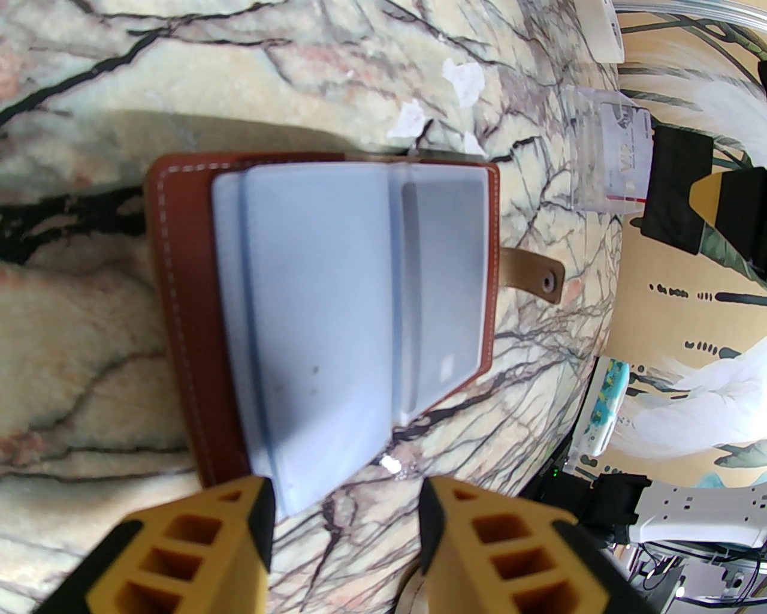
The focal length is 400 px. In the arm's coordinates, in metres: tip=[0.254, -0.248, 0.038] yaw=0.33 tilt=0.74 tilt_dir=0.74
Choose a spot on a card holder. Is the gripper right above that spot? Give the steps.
Card holder: pixel (179, 300)
Spot straight below the gripper: (293, 455)
Gap right in the image ~ -0.026 m
Gap up in the image ~ 0.047 m
Image right, in the arm's axes = (cos(yaw), sin(yaw)) = (cos(0.33), sin(0.33)) = (0.946, 0.324)
Image up, in the arm's axes = (-sin(yaw), cos(yaw)) = (-0.324, 0.946)
Move = gap right * image right + gap up * image up = -0.026 * (0.946, 0.324) + 0.047 * (-0.324, 0.946) = (-0.040, 0.036) m
Goal = tip + move = (0.254, -0.248) + (-0.040, 0.036) = (0.214, -0.212) m
Length of the move = sqrt((-0.040)**2 + 0.036**2) = 0.054 m
Lined up (within 0.02 m)? 0.054 >= 0.02, so no
